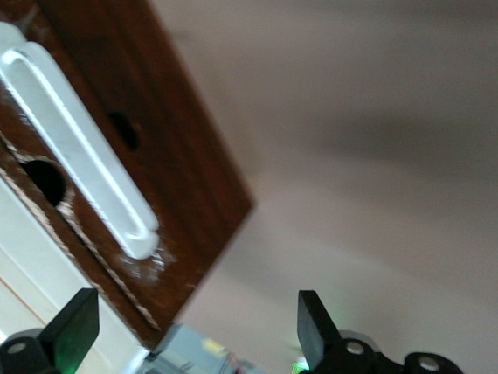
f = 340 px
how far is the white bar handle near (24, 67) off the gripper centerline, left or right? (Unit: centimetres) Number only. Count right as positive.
-12.6
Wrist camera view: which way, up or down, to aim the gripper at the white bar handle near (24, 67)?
up
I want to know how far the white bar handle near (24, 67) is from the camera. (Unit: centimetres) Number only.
23.8
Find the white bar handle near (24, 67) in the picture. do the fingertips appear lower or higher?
lower
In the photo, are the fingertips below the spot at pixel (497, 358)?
no
